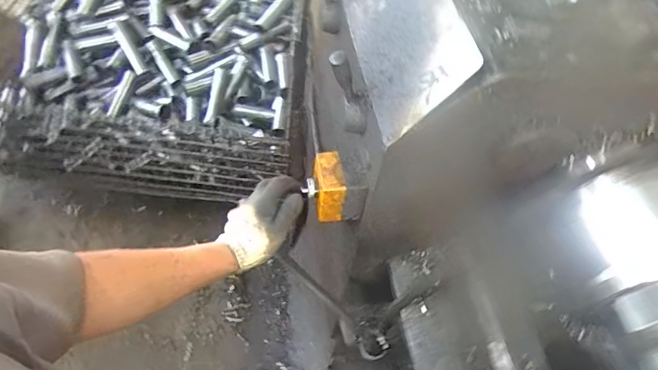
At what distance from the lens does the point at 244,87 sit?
1.449 m

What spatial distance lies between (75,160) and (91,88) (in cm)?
25.7

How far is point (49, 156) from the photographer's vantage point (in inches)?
52.49

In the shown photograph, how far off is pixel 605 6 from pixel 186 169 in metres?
1.145

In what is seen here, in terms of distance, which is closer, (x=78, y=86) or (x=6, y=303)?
(x=6, y=303)

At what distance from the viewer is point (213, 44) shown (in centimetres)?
145.7

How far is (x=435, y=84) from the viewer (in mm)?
473

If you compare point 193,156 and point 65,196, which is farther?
point 65,196

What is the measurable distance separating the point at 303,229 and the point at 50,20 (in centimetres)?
103.2

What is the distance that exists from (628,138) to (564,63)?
15.3 cm

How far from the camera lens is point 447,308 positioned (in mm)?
690

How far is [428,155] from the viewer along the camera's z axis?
0.537 metres

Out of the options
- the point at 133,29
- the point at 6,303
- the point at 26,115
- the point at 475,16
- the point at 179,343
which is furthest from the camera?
the point at 133,29

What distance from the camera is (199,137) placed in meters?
1.221

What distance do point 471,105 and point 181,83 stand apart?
3.901 feet

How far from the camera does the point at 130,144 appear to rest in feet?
4.189

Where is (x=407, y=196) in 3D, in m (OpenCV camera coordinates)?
(0.107, 0.016, 0.614)

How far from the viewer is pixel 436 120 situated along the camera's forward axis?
1.594 ft

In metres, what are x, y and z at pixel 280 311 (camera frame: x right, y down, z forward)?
(-0.155, 0.401, 1.425)

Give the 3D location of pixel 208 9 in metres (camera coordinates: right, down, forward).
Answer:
(-0.405, -0.591, 1.511)

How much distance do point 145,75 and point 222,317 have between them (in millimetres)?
820

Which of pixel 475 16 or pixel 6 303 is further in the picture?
pixel 475 16

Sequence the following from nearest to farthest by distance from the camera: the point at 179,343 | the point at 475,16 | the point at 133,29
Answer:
the point at 475,16, the point at 179,343, the point at 133,29
